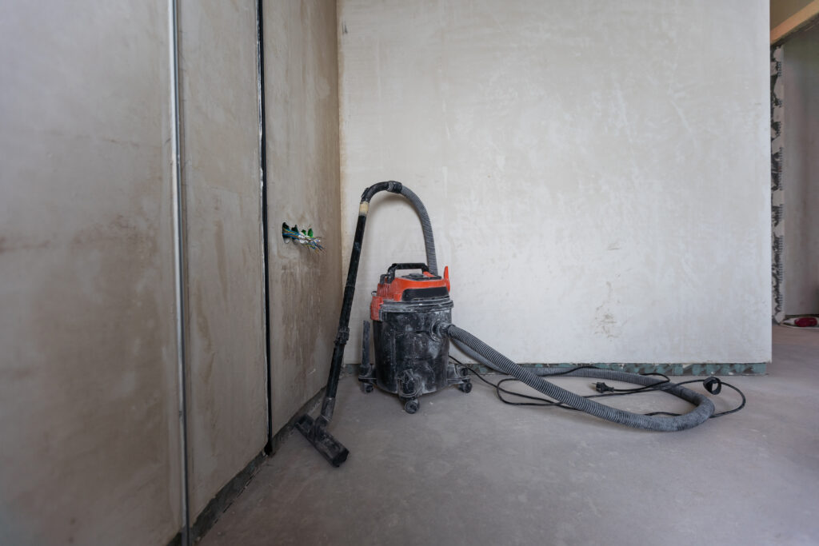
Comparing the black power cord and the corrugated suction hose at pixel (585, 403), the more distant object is the black power cord.
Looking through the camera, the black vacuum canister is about 1.44 m away.
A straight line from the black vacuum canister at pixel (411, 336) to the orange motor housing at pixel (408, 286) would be 0.17 m long.
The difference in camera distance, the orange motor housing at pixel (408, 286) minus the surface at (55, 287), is 0.79 m.
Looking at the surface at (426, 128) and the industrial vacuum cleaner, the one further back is the surface at (426, 128).
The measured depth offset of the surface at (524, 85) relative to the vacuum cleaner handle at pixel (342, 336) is 0.43 m.
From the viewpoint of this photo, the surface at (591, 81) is 1.76 m away.
